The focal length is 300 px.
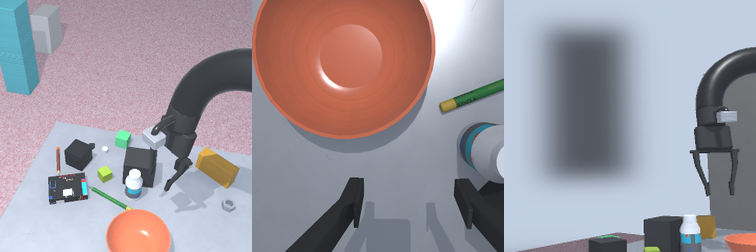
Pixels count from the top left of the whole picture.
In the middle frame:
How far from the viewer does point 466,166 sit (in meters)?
0.296

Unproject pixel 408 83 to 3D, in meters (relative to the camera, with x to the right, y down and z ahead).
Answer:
(0.028, -0.038, 0.268)

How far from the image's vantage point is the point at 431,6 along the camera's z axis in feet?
0.942

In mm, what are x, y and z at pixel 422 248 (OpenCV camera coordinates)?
(45, 125, 304)

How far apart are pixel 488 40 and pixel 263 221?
0.289 meters

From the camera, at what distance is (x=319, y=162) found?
303 millimetres

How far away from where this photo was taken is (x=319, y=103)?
28.3 cm

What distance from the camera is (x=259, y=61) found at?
9.94 inches

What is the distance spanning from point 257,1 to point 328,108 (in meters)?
0.128

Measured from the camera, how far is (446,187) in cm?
29.9

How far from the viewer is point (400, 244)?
1.001ft

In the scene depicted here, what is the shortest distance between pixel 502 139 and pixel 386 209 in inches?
5.59

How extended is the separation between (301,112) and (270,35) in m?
0.072

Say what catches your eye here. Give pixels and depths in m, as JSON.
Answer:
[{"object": "bottle", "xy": [498, 152], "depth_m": 0.202}, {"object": "bowl", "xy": [343, 62], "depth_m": 0.291}]

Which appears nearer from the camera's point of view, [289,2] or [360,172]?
[289,2]

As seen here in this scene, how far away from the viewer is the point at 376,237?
1.003ft
